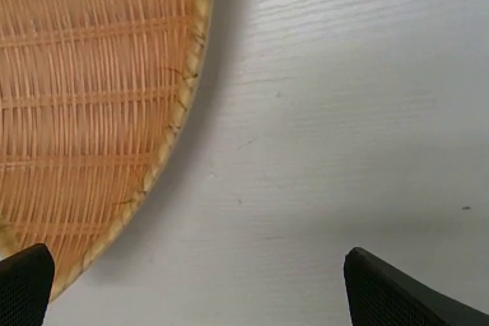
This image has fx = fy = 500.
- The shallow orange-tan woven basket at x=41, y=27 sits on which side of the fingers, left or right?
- Left.
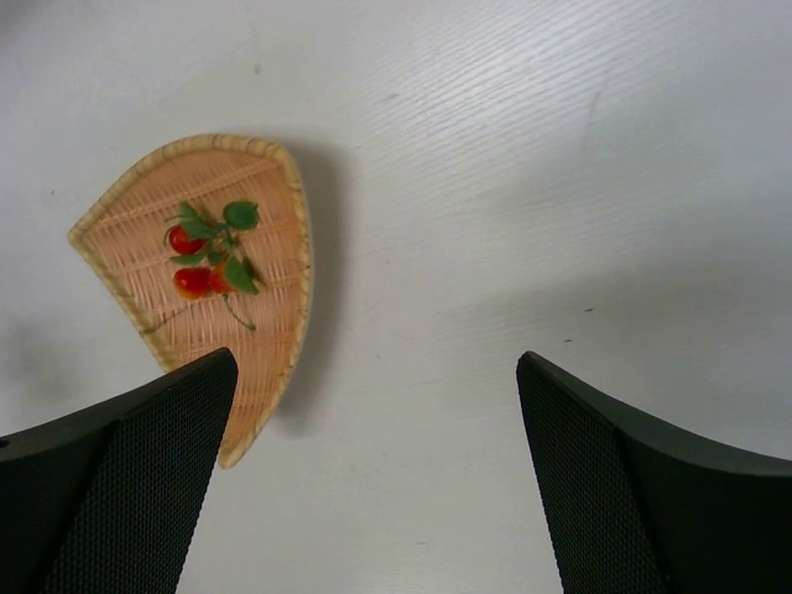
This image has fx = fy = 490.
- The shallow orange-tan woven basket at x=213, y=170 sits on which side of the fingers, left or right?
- Left.
